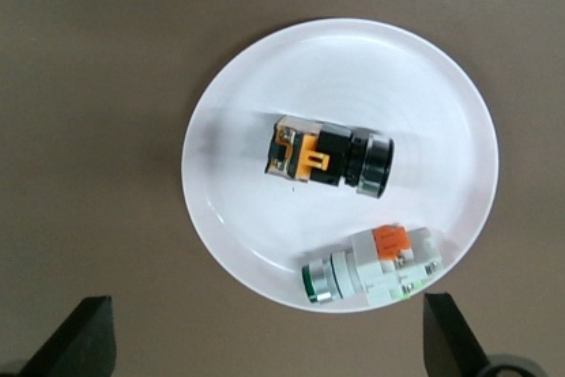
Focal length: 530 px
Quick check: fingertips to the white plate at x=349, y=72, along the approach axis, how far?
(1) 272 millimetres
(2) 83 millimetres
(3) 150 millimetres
3
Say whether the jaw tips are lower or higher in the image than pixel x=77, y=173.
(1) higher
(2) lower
2
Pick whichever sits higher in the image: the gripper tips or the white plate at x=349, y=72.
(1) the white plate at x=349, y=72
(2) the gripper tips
1
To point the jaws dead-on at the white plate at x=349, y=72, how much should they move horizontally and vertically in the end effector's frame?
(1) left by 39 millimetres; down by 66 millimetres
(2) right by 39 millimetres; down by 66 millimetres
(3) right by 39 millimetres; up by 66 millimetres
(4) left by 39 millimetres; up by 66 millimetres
3
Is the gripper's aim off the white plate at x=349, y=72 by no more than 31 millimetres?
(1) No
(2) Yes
1
